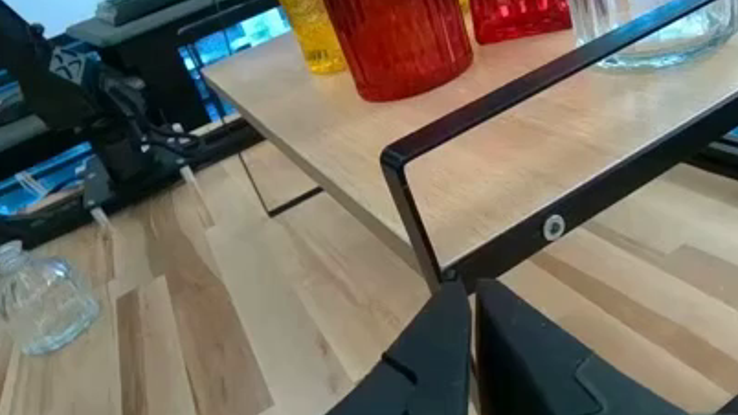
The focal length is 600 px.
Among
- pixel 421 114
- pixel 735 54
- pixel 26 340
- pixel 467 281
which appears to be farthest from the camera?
pixel 26 340

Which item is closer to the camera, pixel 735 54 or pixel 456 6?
pixel 735 54

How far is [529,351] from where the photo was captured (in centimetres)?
7.5

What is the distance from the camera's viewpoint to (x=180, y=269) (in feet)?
1.761

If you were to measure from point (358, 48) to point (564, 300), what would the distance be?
184 mm

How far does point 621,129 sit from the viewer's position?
7.11 inches

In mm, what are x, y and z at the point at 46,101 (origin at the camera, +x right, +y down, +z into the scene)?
(-332, -109, 638)

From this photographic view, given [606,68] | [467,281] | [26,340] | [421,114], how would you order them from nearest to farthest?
[467,281] < [606,68] < [421,114] < [26,340]

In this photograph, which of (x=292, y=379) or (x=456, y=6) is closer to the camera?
(x=456, y=6)

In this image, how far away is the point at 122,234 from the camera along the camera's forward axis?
65.0 centimetres

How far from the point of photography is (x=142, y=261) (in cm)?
57.4

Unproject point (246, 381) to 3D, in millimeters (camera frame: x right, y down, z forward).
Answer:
(-75, 108, 376)

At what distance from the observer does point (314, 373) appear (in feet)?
1.175

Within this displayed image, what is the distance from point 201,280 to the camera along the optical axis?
1.664 ft

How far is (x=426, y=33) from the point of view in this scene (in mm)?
267

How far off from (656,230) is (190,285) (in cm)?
36.1

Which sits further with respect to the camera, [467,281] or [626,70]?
[626,70]

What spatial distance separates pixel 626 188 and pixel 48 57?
627 mm

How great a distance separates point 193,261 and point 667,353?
15.59 inches

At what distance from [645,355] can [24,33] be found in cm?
61.9

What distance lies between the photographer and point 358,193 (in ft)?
0.676

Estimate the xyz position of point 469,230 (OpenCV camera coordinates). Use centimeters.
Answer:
(2.8, 0.6, 16.3)

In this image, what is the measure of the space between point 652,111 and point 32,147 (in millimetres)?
1031
